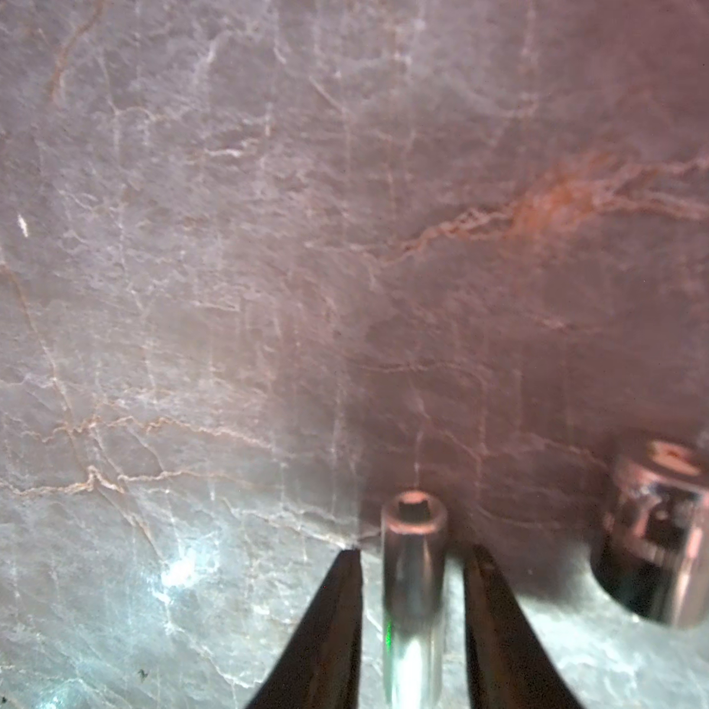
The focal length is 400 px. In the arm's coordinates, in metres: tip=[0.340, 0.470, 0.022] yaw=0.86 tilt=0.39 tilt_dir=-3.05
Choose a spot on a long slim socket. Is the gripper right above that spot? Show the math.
Long slim socket: pixel (412, 513)
Spot straight below the gripper: (409, 574)
Gap right in the image: about 0.001 m
Gap up in the image: about 0.018 m
Image right, in the arm's axes = (cos(yaw), sin(yaw)) = (cos(0.86), sin(0.86)) = (0.652, 0.758)
Image up, in the arm's axes = (-sin(yaw), cos(yaw)) = (-0.758, 0.652)
Move = gap right * image right + gap up * image up = 0.001 * (0.652, 0.758) + 0.018 * (-0.758, 0.652) = (-0.013, 0.012) m
Goal = tip + move = (0.340, 0.470) + (-0.013, 0.012) = (0.327, 0.482) m
Length of the move = sqrt((-0.013)^2 + 0.012^2) = 0.018 m
Lined up (within 0.02 m)? 0.018 < 0.02, so yes
